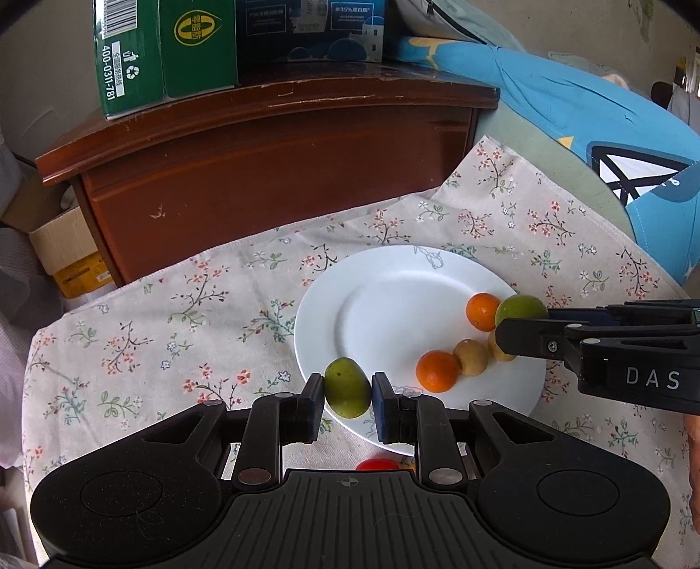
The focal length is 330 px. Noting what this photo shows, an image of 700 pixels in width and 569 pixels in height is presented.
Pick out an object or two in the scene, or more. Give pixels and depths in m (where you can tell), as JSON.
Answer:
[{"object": "floral cloth", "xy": [175, 315], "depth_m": 0.261}, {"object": "red fruit", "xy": [379, 464]}, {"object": "white plate", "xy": [350, 307], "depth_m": 0.272}, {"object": "small oval green fruit", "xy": [348, 388], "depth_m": 0.140}]

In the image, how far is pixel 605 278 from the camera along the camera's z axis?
0.893ft

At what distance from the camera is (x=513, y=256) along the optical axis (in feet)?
1.086

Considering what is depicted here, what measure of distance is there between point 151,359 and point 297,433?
0.644 ft

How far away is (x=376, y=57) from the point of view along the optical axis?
40.2 cm

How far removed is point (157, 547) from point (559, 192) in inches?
15.35

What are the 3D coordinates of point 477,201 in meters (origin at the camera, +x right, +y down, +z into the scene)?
(0.165, -0.131, 0.387)

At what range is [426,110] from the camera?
31.1cm

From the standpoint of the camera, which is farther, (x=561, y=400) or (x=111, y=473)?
(x=561, y=400)

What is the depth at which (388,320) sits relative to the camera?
0.266 m

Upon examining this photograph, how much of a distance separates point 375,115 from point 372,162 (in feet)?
0.182

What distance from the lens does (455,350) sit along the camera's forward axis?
0.750 feet

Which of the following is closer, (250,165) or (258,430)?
(258,430)

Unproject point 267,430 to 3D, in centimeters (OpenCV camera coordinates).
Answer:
(-2.2, 3.4, 8.1)

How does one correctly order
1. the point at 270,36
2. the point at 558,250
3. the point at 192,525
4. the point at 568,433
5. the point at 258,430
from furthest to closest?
the point at 270,36
the point at 558,250
the point at 568,433
the point at 258,430
the point at 192,525

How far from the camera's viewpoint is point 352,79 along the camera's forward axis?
0.239 metres

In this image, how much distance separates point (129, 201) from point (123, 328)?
0.116 meters

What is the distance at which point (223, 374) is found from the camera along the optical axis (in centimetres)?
22.8
